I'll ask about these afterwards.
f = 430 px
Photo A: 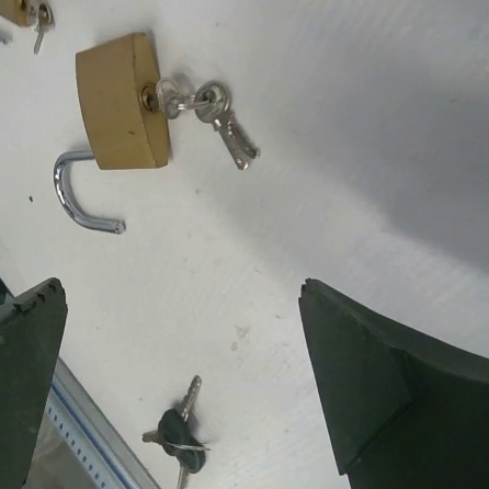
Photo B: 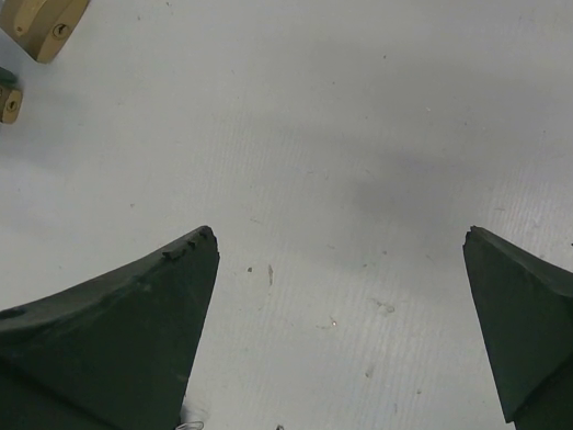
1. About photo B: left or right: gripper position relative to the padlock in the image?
right
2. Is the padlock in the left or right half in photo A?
left
